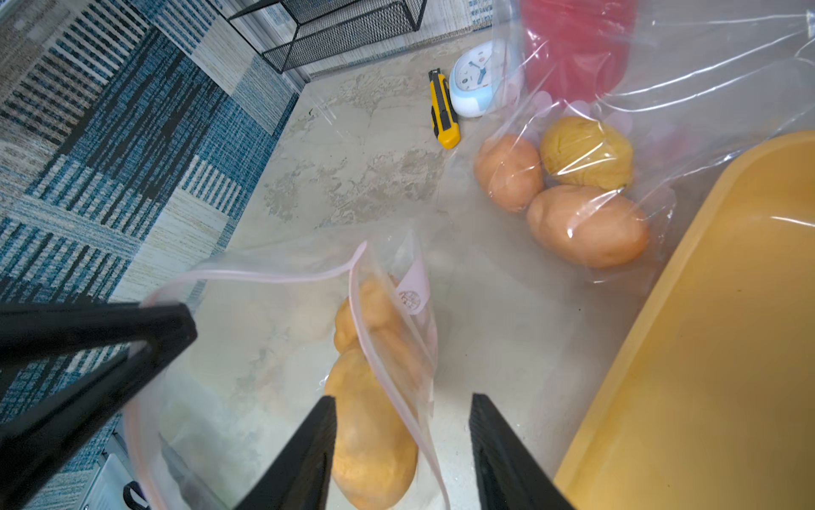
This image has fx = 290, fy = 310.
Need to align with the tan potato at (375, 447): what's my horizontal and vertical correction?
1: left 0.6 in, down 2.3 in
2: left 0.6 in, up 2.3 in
1

